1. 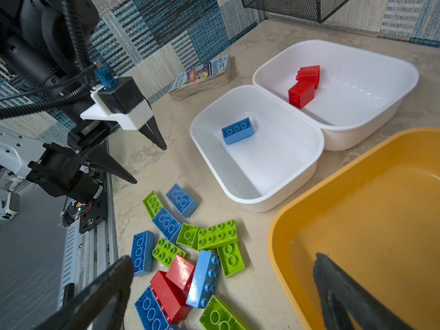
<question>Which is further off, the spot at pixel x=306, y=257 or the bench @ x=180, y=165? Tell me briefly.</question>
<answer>My answer is the bench @ x=180, y=165.</answer>
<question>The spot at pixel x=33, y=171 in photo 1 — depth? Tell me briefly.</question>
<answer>Close to 36.4 cm.</answer>
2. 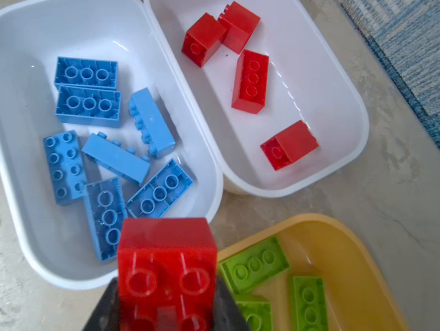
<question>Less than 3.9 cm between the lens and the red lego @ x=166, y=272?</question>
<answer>no</answer>
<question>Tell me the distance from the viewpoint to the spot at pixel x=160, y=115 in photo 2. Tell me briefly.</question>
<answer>Depth: 24.1 cm.</answer>
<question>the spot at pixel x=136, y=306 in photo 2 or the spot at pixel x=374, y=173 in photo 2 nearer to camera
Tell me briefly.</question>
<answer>Should be the spot at pixel x=136, y=306 in photo 2.</answer>
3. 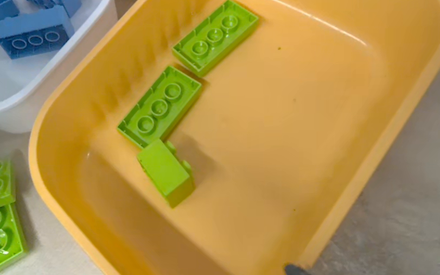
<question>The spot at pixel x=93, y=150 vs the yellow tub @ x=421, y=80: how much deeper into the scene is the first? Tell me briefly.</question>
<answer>Estimated 4.4 cm.</answer>
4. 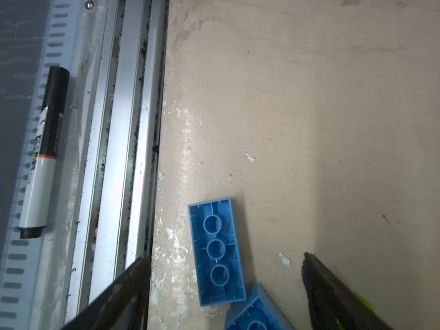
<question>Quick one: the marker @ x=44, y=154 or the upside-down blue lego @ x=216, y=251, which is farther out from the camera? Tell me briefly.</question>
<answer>The marker lies farther out.</answer>
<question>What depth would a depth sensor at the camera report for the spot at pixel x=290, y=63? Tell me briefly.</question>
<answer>I'd say 16.5 cm.</answer>
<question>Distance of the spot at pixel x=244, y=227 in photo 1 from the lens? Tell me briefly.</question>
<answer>I'd say 29.8 cm.</answer>
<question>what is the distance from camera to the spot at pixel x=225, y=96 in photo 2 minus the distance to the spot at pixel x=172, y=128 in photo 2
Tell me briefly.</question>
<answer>It's 4.0 cm farther away.</answer>
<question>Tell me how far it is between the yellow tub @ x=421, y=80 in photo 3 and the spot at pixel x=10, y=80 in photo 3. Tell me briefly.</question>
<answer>Just about 29.2 cm.</answer>
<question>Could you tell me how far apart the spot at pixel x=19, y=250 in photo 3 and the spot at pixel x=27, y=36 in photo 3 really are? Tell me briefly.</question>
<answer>Around 16.8 cm.</answer>
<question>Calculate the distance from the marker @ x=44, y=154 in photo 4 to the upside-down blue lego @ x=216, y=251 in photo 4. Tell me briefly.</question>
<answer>Roughly 16.8 cm.</answer>
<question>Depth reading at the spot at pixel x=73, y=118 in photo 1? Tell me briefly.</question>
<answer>About 24.9 cm.</answer>
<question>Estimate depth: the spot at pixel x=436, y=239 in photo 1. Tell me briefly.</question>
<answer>Somewhere near 20.2 cm.</answer>
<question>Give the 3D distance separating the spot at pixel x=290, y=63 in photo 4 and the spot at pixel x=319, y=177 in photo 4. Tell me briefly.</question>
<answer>~9.8 cm</answer>
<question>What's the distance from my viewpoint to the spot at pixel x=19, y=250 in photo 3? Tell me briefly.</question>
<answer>24.0 cm.</answer>
